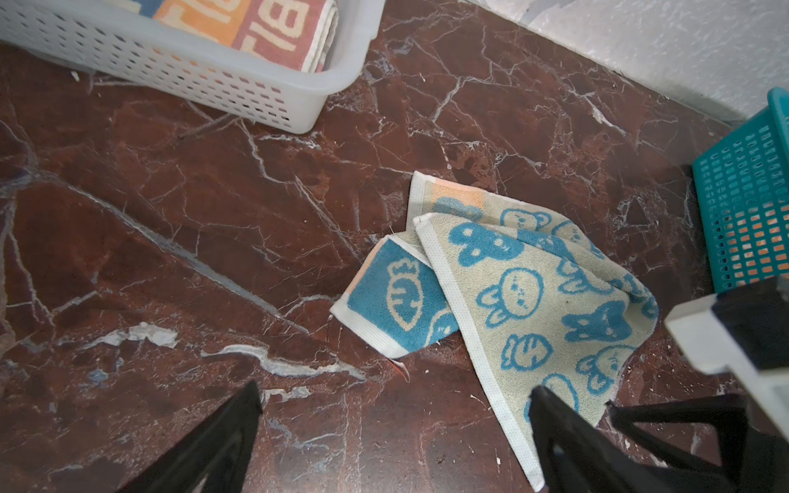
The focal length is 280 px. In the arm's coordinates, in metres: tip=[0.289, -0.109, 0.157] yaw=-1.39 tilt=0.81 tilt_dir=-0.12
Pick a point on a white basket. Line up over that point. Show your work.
White basket: pixel (289, 101)
Going straight down, the gripper lands at: (338, 365)
Gap right in the picture ≈ -0.053 m
Gap up in the picture ≈ 0.178 m
Picture right, in the arm's axes = (cos(yaw), sin(yaw)) = (cos(-1.39), sin(-1.39)) = (0.180, -0.984)
Picture up, in the arm's axes = (-sin(yaw), cos(yaw)) = (0.984, 0.180)
Move = gap right × picture right + gap up × picture up = -0.053 × (0.180, -0.984) + 0.178 × (0.984, 0.180) = (0.166, 0.084) m
New position = tip + move = (0.289, -0.109) + (0.166, 0.084) = (0.455, -0.025) m
Length of the move = √(0.166² + 0.084²) = 0.186 m
Lined up to begin with (within 0.02 m)? 0.186 ≥ 0.02, so no
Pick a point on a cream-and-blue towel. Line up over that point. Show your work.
Cream-and-blue towel: pixel (554, 315)
Going straight down, the gripper lands at: (338, 365)
Gap right in the picture ≈ 0.211 m
Gap up in the picture ≈ 0.039 m
Picture right, in the arm's axes = (cos(yaw), sin(yaw)) = (cos(-1.39), sin(-1.39)) = (0.180, -0.984)
Picture up, in the arm's axes = (-sin(yaw), cos(yaw)) = (0.984, 0.180)
Move = gap right × picture right + gap up × picture up = 0.211 × (0.180, -0.984) + 0.039 × (0.984, 0.180) = (0.076, -0.201) m
New position = tip + move = (0.289, -0.109) + (0.076, -0.201) = (0.365, -0.310) m
Length of the move = √(0.076² + (-0.201)²) = 0.215 m
Lined up to begin with (within 0.02 m)? 0.215 ≥ 0.02, so no
